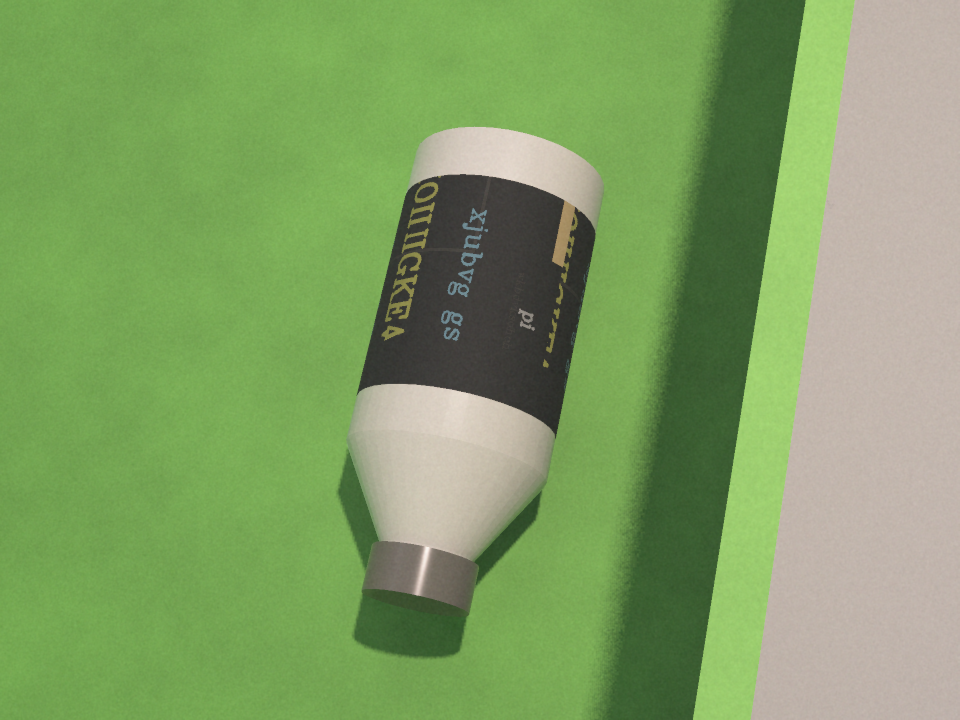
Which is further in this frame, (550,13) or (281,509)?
(550,13)

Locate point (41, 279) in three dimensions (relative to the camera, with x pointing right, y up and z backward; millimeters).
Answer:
(-144, 26, -473)

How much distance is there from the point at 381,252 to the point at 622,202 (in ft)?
0.256

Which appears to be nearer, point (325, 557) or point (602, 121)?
point (325, 557)

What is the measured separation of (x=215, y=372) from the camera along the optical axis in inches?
17.85

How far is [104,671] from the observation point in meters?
0.426

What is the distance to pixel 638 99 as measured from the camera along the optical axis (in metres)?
0.465

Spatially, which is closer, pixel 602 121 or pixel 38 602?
pixel 38 602

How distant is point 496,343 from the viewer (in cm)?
38.5

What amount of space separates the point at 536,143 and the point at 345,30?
0.387 ft

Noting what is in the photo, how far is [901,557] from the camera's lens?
0.408 metres

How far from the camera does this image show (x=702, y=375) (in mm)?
431

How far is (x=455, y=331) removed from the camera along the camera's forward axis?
0.385 metres

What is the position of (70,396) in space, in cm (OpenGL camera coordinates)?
(-13.0, -1.2, -45.8)

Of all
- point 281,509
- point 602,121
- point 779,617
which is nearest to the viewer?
point 779,617

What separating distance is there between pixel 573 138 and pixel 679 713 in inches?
7.19

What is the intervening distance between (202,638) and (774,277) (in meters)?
0.268

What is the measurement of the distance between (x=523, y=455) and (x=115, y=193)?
0.183 m

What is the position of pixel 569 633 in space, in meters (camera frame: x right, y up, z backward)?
(0.025, -0.078, -0.411)

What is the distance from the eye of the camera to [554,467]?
42.8 centimetres

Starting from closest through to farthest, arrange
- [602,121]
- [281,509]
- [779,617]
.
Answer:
[779,617], [281,509], [602,121]

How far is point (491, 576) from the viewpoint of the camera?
0.419 metres

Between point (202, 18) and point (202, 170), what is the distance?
0.059 m
